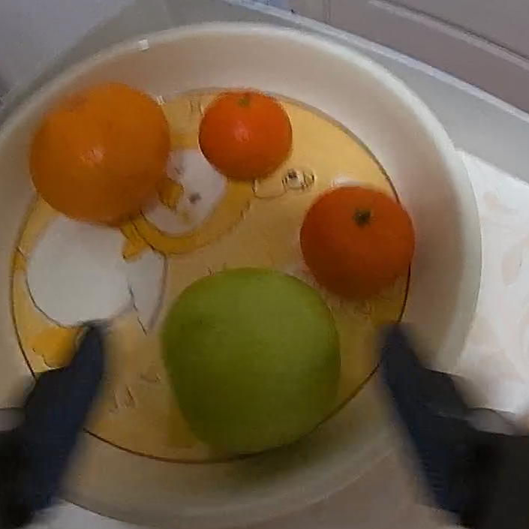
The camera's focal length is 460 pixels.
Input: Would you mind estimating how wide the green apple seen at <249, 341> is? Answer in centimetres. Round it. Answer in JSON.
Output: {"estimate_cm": 4}
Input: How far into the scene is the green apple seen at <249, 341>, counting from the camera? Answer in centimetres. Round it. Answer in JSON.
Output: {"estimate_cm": 11}
